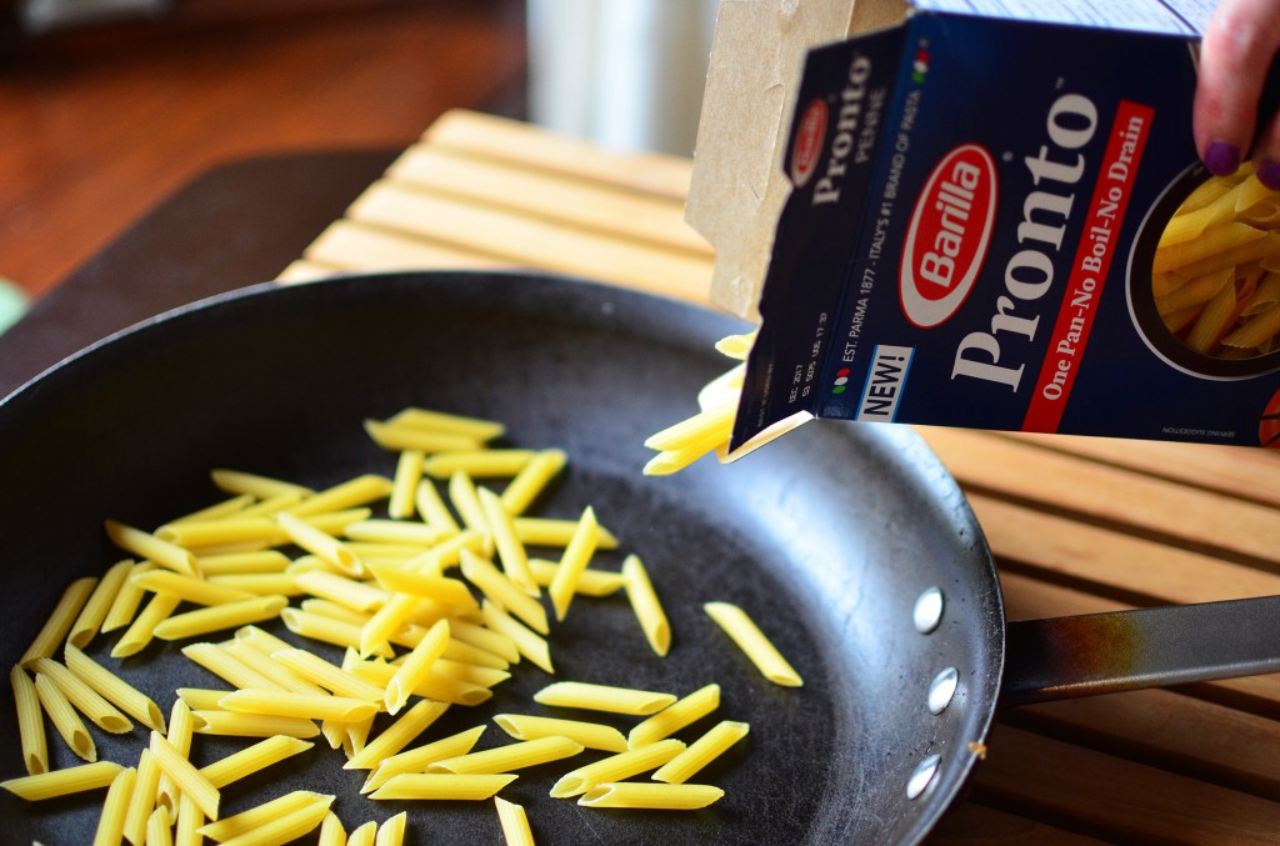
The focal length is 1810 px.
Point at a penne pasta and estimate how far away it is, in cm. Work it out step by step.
Pixel: (299, 705)
Edge pixels: (219, 700), (376, 710)
Apparent span = sqrt((376 - 219)**2 + (710 - 700)**2) = 157 px
True span ~ 4.8 cm
Distance = focal length * true span / apparent span = 1810 * 4.8 / 157 = 55.3 cm
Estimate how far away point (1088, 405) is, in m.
0.538
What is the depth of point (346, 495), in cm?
64.4
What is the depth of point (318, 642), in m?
0.592
